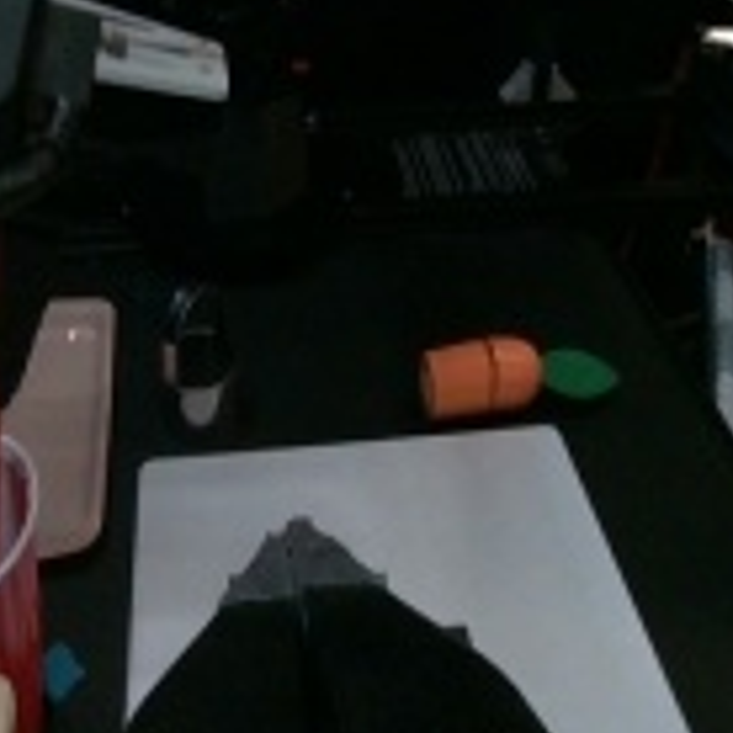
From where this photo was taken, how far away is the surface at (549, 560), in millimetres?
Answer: 515mm
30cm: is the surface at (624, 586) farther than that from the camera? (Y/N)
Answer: Y
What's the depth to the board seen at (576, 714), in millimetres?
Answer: 438mm
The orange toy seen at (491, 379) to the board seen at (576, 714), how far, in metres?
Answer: 0.207m
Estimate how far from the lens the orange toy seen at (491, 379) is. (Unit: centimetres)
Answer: 59.7cm
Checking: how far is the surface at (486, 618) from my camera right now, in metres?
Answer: 0.481m
